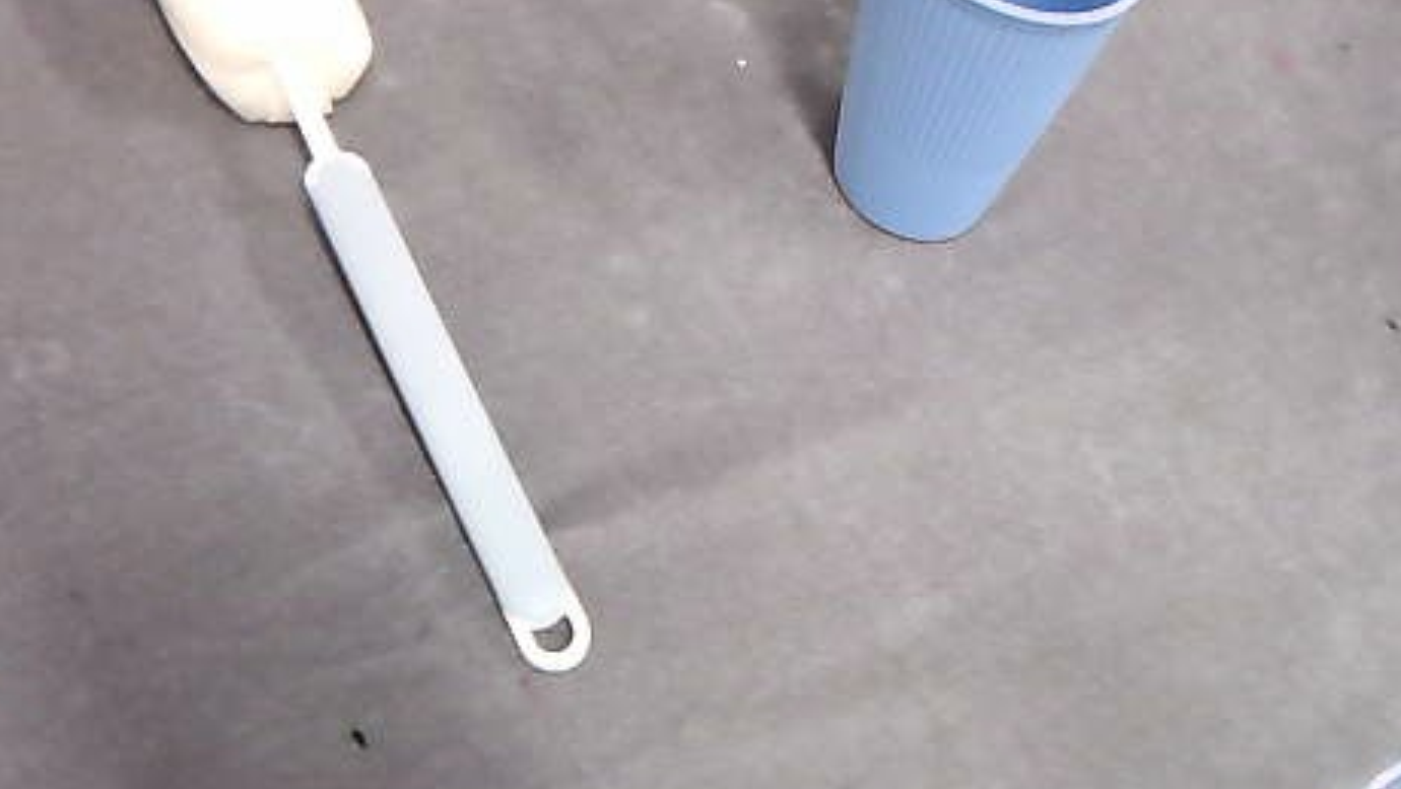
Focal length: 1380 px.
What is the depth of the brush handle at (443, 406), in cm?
39.9
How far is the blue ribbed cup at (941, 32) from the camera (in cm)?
40.1
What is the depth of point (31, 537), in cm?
35.3
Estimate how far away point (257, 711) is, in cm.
34.6
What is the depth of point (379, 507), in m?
0.380
